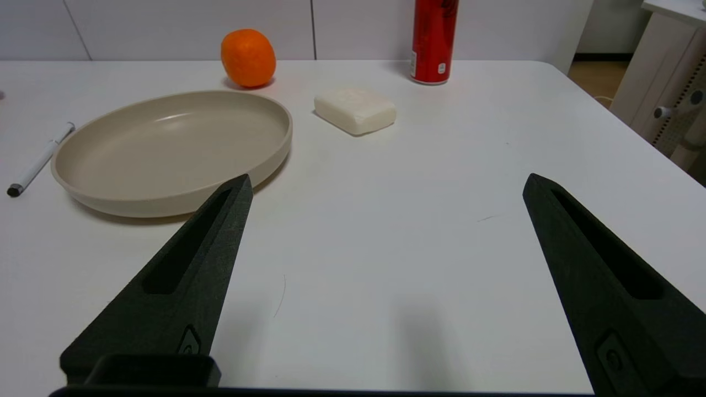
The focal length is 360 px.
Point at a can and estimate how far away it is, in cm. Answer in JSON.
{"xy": [427, 66], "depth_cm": 50.2}
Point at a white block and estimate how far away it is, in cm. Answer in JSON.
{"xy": [356, 109], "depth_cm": 39.7}
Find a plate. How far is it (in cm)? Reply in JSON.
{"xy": [148, 159], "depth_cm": 35.5}
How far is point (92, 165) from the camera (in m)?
0.341
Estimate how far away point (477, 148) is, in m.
0.378
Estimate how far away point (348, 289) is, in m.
0.236
